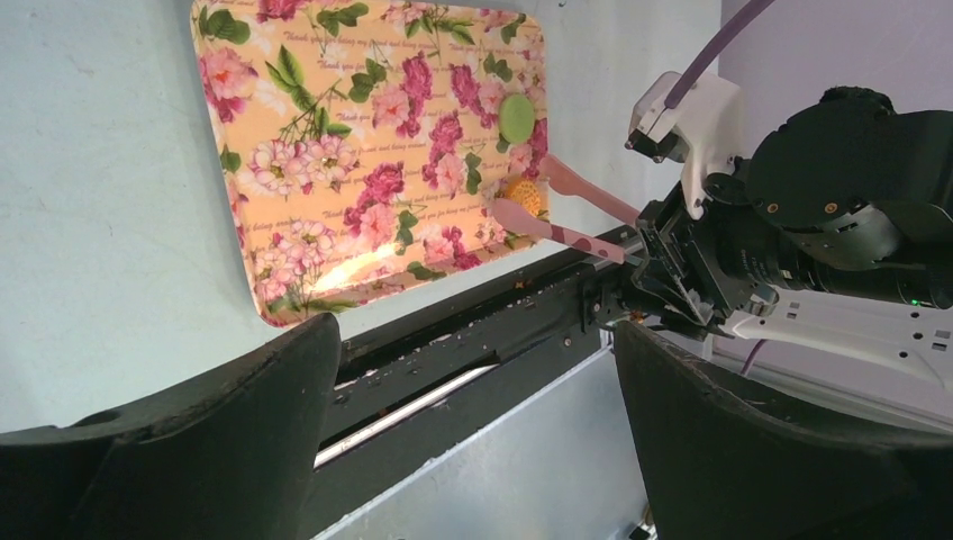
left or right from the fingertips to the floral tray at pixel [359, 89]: Left.
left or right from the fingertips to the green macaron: Right.
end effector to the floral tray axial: 0.24 meters.
